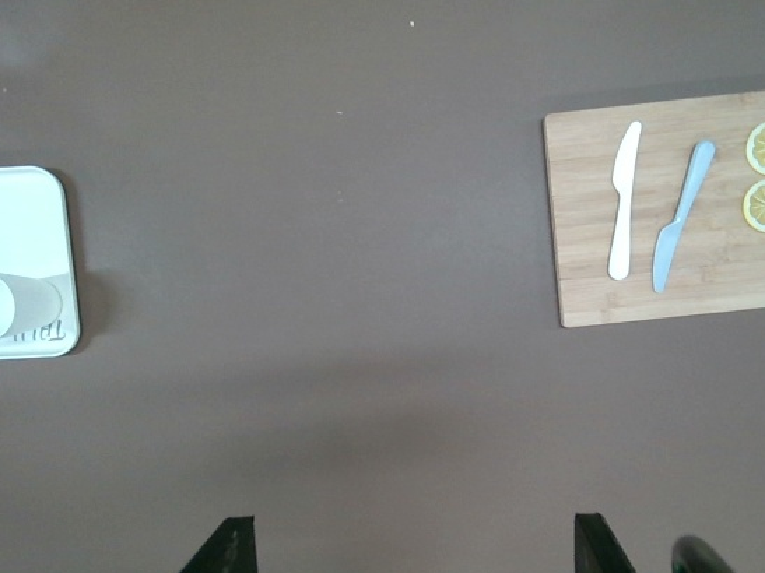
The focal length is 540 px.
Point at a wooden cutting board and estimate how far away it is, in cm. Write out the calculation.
Location: (729, 267)
Endpoints: (692, 100), (714, 312)
Size in pixels = sqrt((714 - 692)^2 + (312 - 100)^2) = 213 px
True size ≈ 23.8 cm
Depth = focal length * true size / size in pixels = 540 * 23.8 / 213 = 60.3 cm
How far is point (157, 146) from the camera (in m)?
0.618
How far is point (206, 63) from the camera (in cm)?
60.9
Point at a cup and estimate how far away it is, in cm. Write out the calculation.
Location: (30, 299)
Endpoints: (30, 278), (30, 329)
Size in pixels = 329 - 278 = 51 px
True size ≈ 5.7 cm
Depth = focal length * true size / size in pixels = 540 * 5.7 / 51 = 60.4 cm
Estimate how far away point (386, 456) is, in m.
0.646
